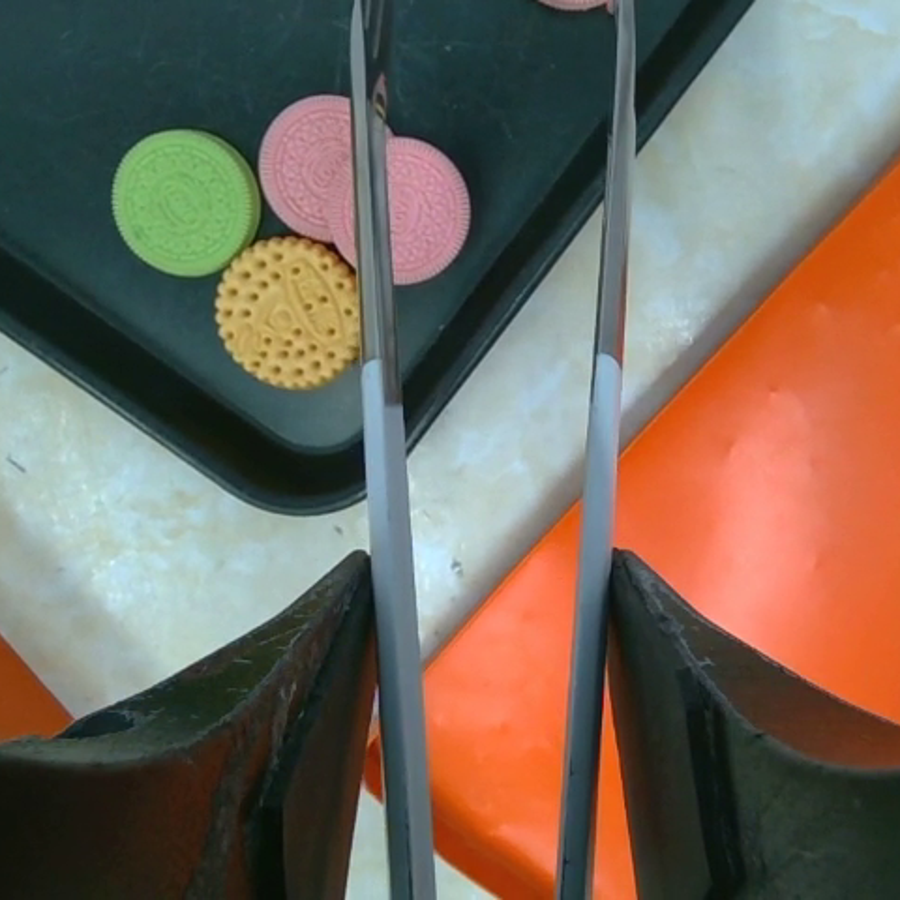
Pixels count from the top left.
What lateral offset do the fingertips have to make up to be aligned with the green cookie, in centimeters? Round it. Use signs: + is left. 10
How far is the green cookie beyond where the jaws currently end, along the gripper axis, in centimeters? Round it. 15
